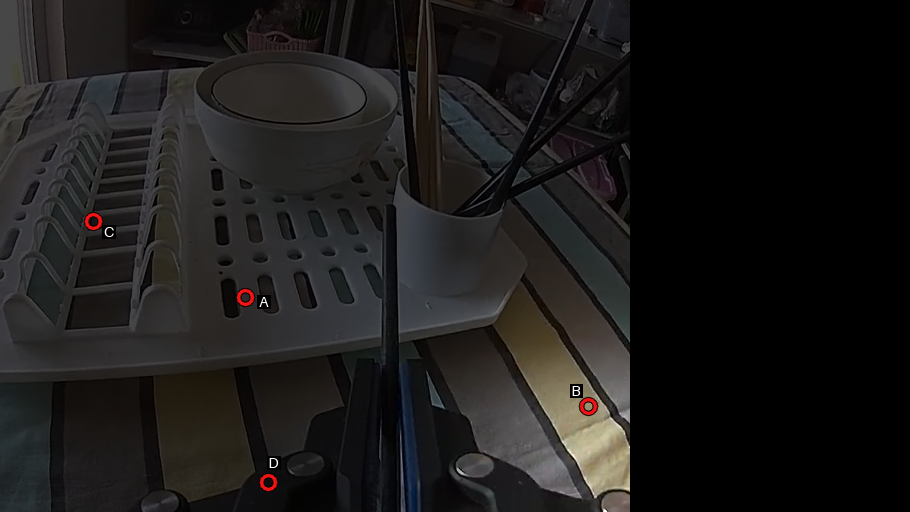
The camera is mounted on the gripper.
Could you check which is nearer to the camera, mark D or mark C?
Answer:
mark D
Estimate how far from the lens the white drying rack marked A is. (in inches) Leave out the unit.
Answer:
10.8
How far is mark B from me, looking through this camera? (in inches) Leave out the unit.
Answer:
9.4
